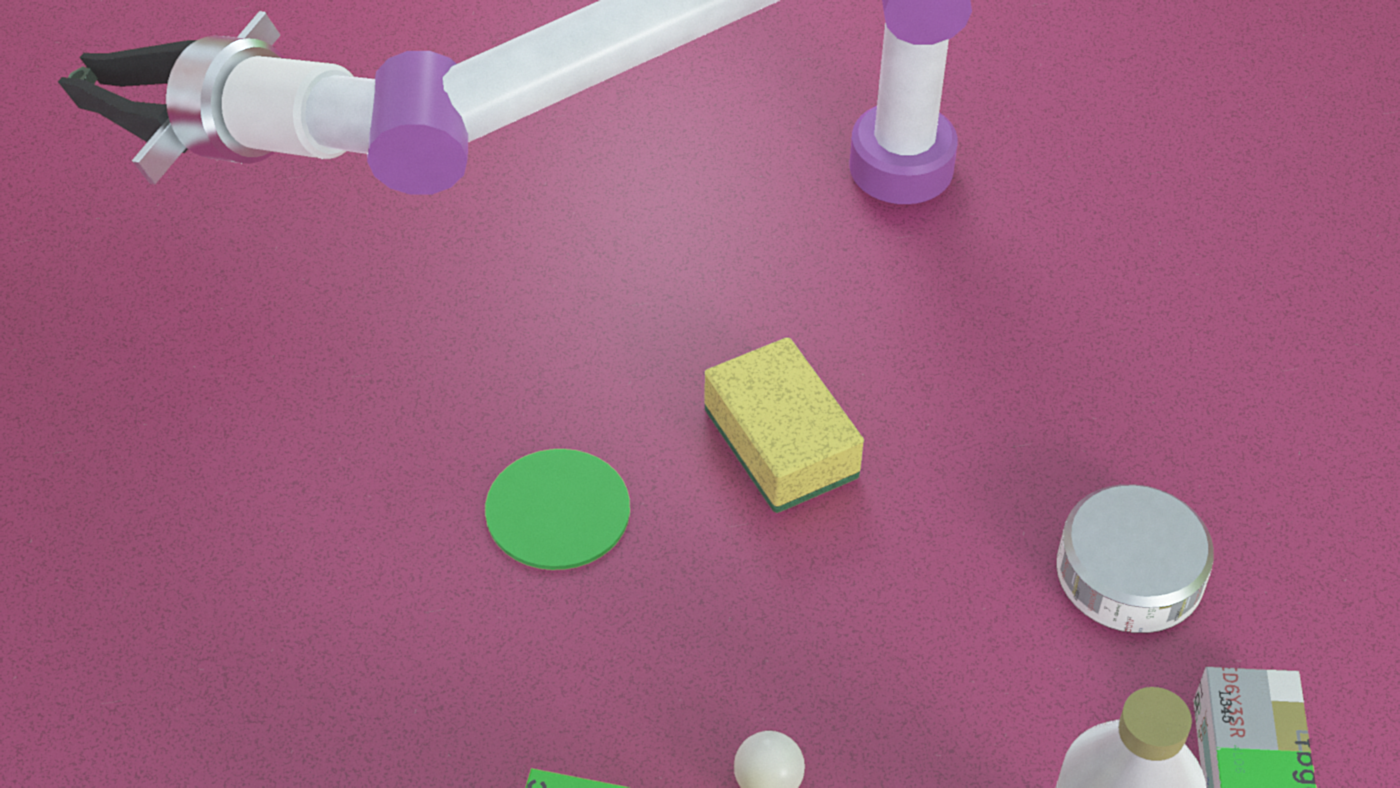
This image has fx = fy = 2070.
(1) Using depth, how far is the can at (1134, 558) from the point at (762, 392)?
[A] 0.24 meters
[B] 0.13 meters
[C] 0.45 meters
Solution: [A] 0.24 meters
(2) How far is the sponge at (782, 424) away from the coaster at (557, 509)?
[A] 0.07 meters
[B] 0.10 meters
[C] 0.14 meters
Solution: [C] 0.14 meters
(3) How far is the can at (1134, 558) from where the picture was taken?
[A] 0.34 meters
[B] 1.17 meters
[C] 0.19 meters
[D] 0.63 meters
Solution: [B] 1.17 meters
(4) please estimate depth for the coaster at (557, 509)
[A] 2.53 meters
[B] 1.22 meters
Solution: [B] 1.22 meters
